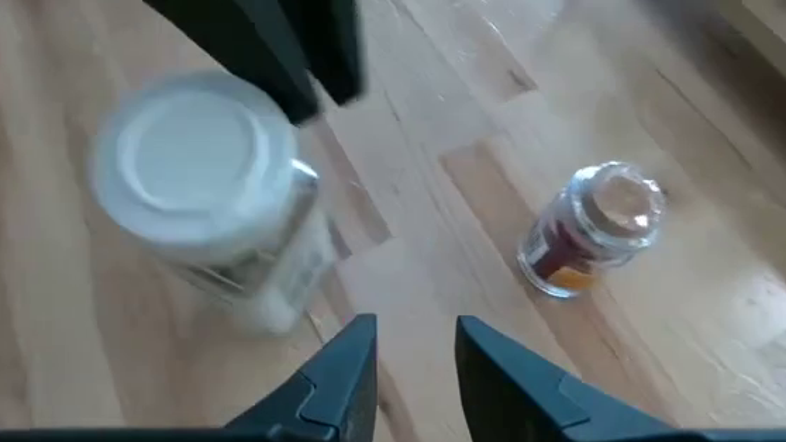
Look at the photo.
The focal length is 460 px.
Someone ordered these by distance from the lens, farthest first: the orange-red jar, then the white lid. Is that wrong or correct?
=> correct
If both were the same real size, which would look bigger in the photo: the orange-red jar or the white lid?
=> the white lid
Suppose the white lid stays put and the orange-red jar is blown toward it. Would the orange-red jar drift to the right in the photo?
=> no
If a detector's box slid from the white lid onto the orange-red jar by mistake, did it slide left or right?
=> right
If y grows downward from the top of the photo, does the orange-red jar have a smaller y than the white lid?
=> no
